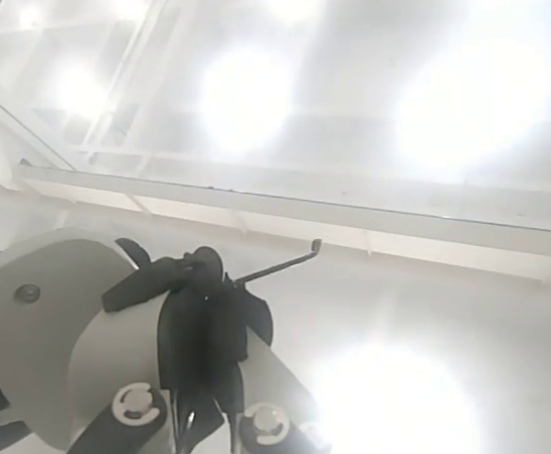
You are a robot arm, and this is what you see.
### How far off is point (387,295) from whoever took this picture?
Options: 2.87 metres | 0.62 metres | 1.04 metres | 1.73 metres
2.87 metres

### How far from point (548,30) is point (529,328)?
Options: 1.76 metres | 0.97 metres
1.76 metres

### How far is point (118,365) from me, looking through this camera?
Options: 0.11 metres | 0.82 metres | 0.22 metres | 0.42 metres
0.11 metres

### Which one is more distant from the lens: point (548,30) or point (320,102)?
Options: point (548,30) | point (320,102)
point (320,102)

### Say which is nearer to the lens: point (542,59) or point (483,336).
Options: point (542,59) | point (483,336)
point (483,336)

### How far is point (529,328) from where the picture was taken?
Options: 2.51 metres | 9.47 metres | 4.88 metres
2.51 metres

